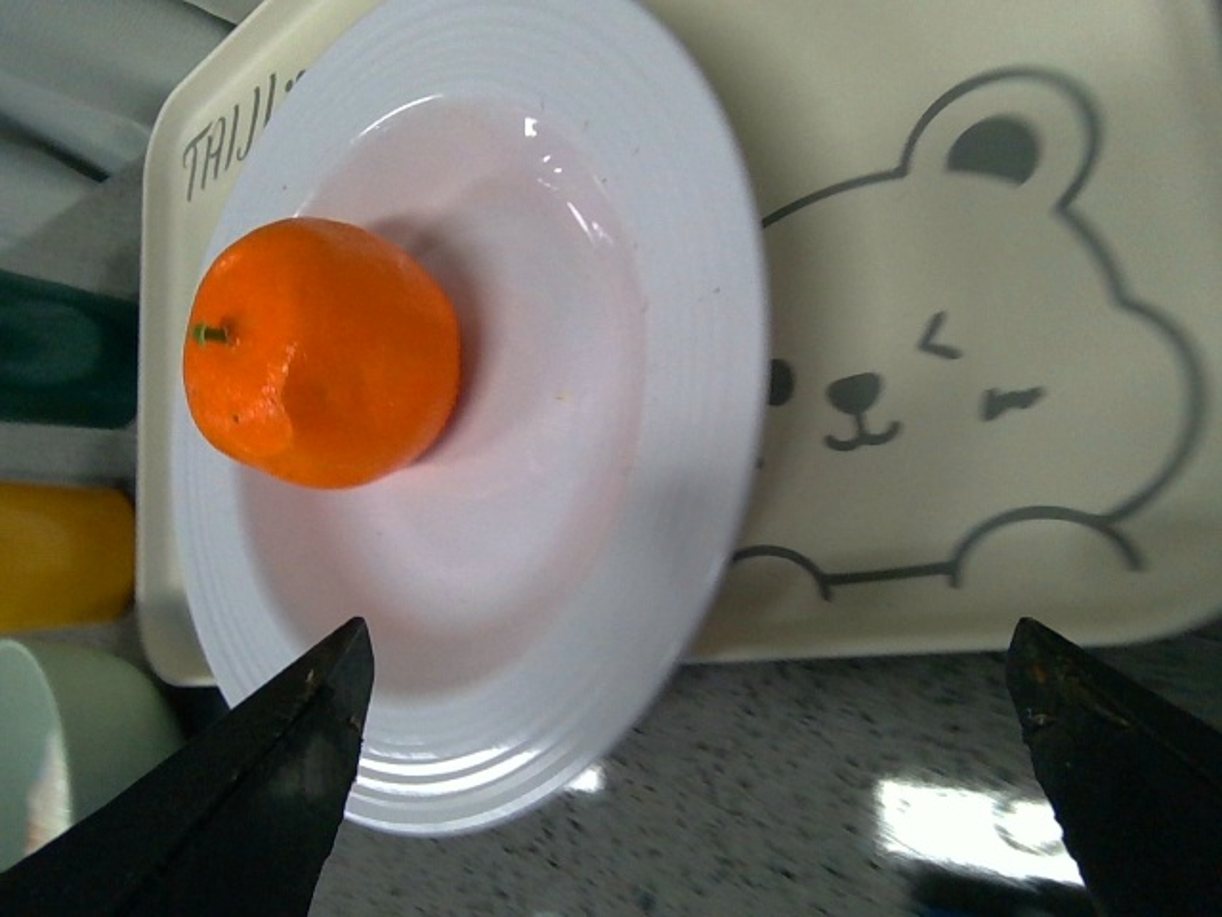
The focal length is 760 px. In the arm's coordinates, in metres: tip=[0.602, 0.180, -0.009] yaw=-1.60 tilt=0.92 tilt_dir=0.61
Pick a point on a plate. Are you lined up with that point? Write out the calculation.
Plate: at (541, 144)
Spot straight below the gripper: (844, 627)
Gap right in the picture ≈ -0.071 m
Gap up in the picture ≈ 0.122 m
Picture right, in the arm's axes = (cos(yaw), sin(yaw)) = (cos(-1.60), sin(-1.60)) = (-0.029, -1.000)
Picture up, in the arm's axes = (-sin(yaw), cos(yaw)) = (1.000, -0.029)
Move = gap right × picture right + gap up × picture up = -0.071 × (-0.029, -1.000) + 0.122 × (1.000, -0.029) = (0.124, 0.067) m
Goal = tip + move = (0.602, 0.180) + (0.124, 0.067) = (0.726, 0.247) m
Length of the move = √(0.124² + 0.067²) = 0.141 m
Lined up (within 0.02 m)? 0.141 ≥ 0.02, so no
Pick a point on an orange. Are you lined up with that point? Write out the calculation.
Orange: at (319, 352)
Spot straight below the gripper: (844, 627)
Gap right in the picture ≈ -0.104 m
Gap up in the picture ≈ 0.061 m
Picture right, in the arm's axes = (cos(yaw), sin(yaw)) = (cos(-1.60), sin(-1.60)) = (-0.029, -1.000)
Picture up, in the arm's axes = (-sin(yaw), cos(yaw)) = (1.000, -0.029)
Move = gap right × picture right + gap up × picture up = -0.104 × (-0.029, -1.000) + 0.061 × (1.000, -0.029) = (0.064, 0.102) m
Goal = tip + move = (0.602, 0.180) + (0.064, 0.102) = (0.666, 0.282) m
Length of the move = √(0.064² + 0.102²) = 0.120 m
Lined up (within 0.02 m)? 0.120 ≥ 0.02, so no
